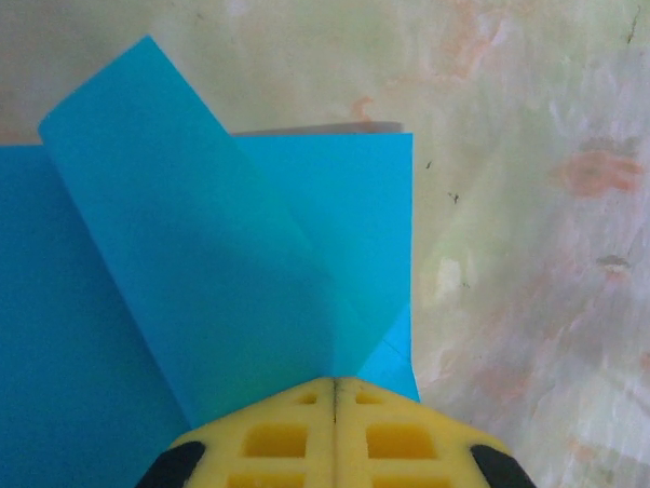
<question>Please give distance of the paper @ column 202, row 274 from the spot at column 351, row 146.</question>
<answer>roughly 4.1 cm</answer>
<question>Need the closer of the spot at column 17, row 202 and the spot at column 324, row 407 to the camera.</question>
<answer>the spot at column 17, row 202</answer>
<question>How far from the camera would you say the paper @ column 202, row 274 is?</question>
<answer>roughly 7.2 cm</answer>
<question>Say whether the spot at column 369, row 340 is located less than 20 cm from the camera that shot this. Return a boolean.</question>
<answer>true</answer>
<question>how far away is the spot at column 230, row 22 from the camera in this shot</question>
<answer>roughly 7.0 cm</answer>
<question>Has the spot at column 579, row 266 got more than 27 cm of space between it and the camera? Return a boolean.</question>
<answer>false</answer>
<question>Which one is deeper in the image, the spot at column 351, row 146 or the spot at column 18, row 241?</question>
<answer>the spot at column 351, row 146</answer>
